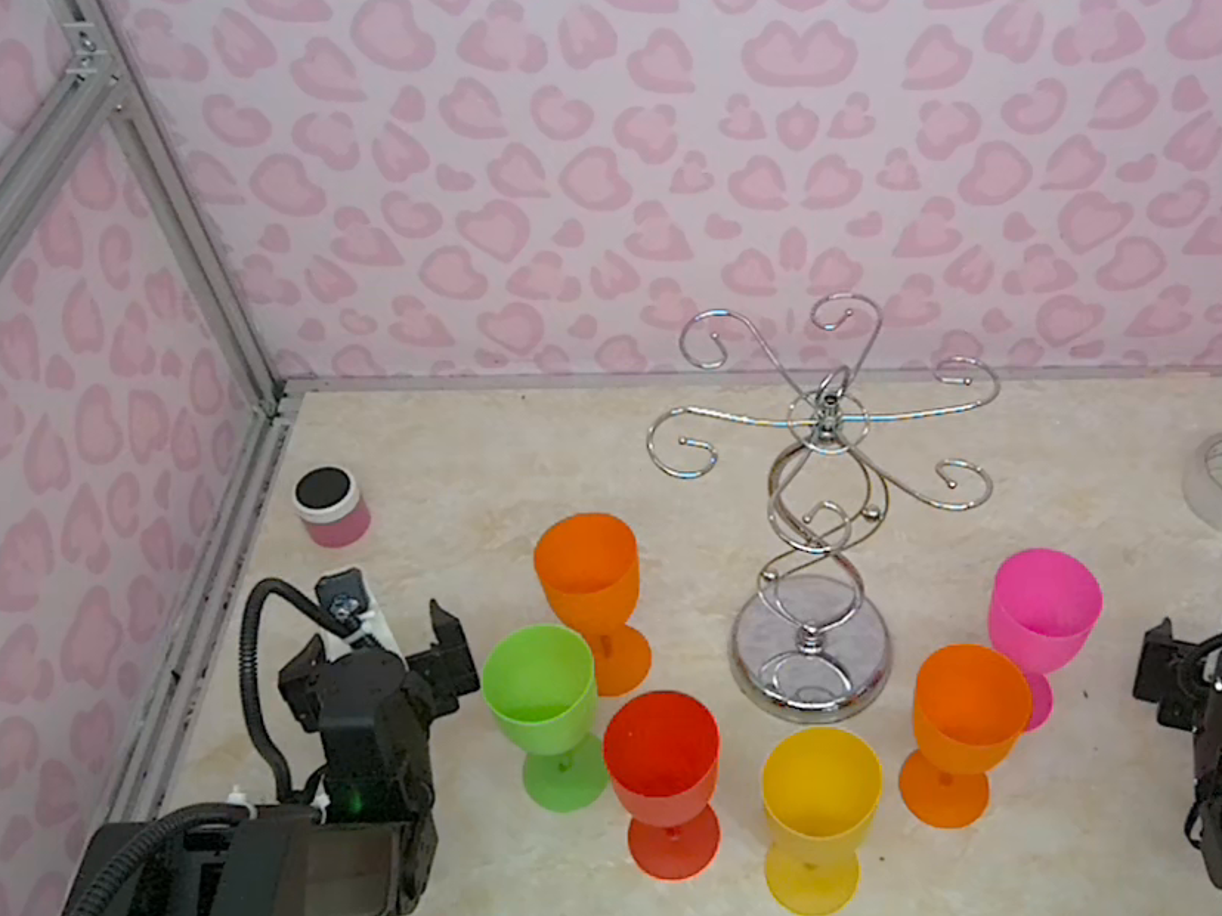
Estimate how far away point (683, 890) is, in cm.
87.7
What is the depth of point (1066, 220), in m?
1.117
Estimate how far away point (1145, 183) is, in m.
1.079
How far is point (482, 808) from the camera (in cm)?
92.3
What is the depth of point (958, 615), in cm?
103.5
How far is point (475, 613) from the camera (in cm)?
104.3
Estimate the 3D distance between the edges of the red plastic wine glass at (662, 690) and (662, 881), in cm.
19.3
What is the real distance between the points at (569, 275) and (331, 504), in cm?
33.4
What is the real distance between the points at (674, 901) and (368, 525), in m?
0.492
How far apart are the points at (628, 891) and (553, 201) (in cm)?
64.4
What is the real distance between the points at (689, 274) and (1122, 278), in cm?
45.8
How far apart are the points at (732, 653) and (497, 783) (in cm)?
23.0
